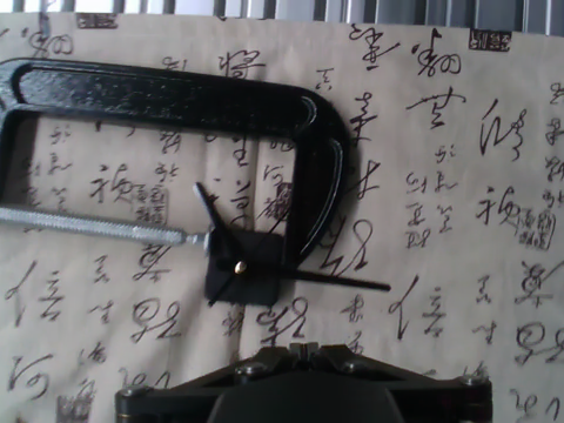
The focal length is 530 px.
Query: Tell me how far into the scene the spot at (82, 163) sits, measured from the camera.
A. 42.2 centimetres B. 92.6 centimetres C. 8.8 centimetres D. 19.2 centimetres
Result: A. 42.2 centimetres
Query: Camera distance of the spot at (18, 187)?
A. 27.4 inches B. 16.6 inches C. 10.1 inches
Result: B. 16.6 inches
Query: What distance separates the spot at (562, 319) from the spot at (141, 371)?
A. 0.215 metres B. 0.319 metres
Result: B. 0.319 metres
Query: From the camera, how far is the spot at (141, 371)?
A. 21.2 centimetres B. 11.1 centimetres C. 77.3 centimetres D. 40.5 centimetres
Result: D. 40.5 centimetres
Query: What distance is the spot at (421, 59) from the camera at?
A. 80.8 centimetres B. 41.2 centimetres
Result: B. 41.2 centimetres
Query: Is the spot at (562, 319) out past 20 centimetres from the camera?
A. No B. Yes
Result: B. Yes
